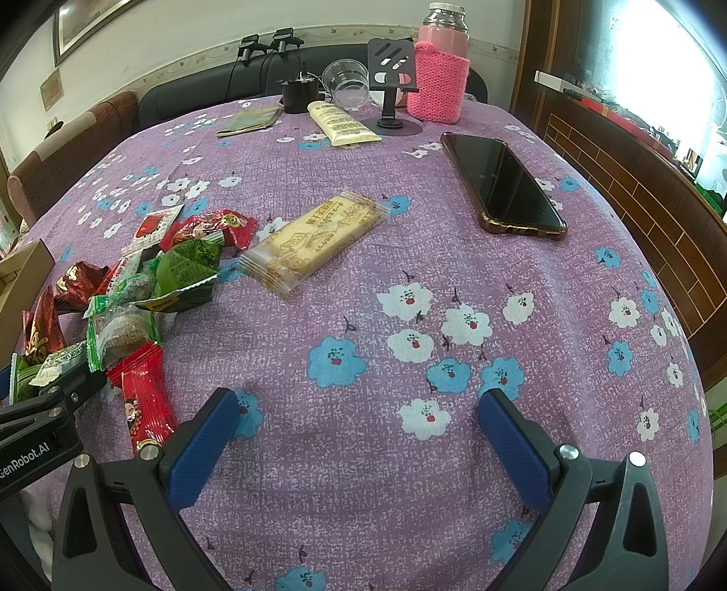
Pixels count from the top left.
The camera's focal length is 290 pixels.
- How far is the flat olive packet at pixel (251, 122) from the yellow biscuit packet at pixel (315, 240), in cm?
- about 31.2cm
- What is the depth value of the yellow biscuit packet at pixel (315, 240), in cm?
- about 15.7cm
- Compute the depth of the spot at pixel (208, 486) in camera coordinates. In cm, please.
- about 8.3cm
- Seen from the camera, which is farther off, the pink knit-covered flask at pixel (438, 78) or the spot at pixel (255, 172)?
- the pink knit-covered flask at pixel (438, 78)
- camera to the phone stand at pixel (391, 88) longer than camera to the spot at pixel (321, 66)? Yes or no?
- no
- Estimate the distance that separates the spot at pixel (255, 172) and the pink knit-covered flask at pixel (438, 78). In cm, please.
- about 25.2cm
- Range to the spot at pixel (342, 388), in cm?
- about 11.3cm
- The cream tube at pixel (341, 124) nearer to the lens than the flat olive packet at pixel (251, 122)? Yes or no?
- yes
